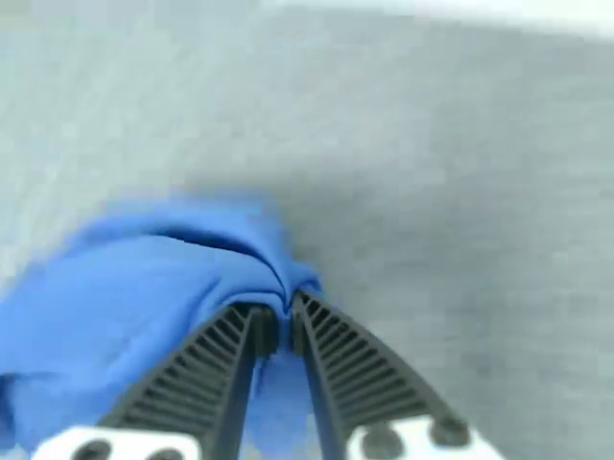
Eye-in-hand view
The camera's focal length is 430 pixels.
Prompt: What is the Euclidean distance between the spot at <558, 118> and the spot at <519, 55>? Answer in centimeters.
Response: The segment joining the spot at <558, 118> and the spot at <519, 55> has a length of 5.2 centimeters.

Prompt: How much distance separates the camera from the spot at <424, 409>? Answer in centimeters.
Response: From where the picture was taken, the spot at <424, 409> is about 8.1 centimeters away.

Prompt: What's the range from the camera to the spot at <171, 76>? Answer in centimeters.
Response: The depth of the spot at <171, 76> is 30.6 centimeters.

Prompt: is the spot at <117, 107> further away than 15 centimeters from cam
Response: yes

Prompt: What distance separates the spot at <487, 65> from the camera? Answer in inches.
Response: The camera sees the spot at <487, 65> at a depth of 11.7 inches.

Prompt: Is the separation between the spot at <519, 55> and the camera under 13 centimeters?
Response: no

